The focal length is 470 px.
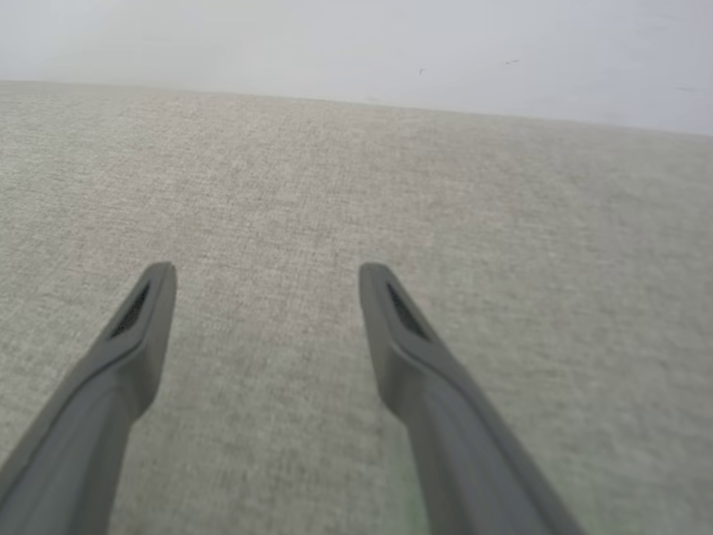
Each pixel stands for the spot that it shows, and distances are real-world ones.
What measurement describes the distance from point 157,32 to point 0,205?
1.137 ft

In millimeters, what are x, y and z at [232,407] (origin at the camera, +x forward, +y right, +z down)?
(100, -27, 31)

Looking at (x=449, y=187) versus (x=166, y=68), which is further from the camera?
(x=166, y=68)

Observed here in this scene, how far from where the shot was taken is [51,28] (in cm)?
41.9

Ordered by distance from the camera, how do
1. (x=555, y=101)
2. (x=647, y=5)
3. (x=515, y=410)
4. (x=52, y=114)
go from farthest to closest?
(x=555, y=101), (x=647, y=5), (x=52, y=114), (x=515, y=410)

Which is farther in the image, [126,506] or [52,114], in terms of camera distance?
[52,114]

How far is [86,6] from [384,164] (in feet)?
1.33

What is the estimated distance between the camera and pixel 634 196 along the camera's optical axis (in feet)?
0.63

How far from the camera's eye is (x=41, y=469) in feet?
0.18

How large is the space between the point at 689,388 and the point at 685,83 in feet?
1.28

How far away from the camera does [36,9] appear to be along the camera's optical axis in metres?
0.41

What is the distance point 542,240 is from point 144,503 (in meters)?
0.14

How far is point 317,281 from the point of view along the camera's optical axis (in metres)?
0.13

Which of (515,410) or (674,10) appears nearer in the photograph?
(515,410)

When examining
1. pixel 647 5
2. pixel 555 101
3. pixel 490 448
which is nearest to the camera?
pixel 490 448

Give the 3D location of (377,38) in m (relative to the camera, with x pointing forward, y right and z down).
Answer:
(0.410, 0.018, -0.201)

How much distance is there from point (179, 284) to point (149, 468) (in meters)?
0.05

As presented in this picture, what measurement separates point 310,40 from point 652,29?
26.9 centimetres

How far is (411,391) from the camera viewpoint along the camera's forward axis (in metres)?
0.09

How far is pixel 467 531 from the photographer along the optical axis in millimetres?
66

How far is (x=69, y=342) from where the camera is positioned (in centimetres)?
10.6

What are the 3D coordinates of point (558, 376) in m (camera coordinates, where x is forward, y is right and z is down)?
(0.119, 0.046, 0.025)

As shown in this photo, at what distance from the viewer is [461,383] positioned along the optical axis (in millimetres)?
81
